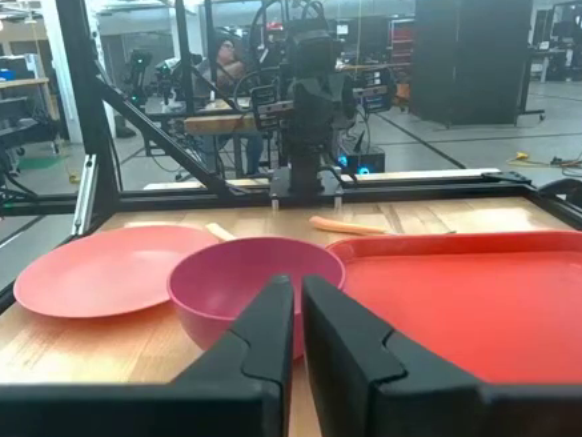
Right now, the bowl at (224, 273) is 12.7 inches from the gripper tips.
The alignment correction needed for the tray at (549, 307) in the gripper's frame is 10.6 inches to the right and 6.6 inches down.
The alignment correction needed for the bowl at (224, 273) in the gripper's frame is 1.9 inches to the left and 5.5 inches down.
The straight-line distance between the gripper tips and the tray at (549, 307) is 16.3 inches.
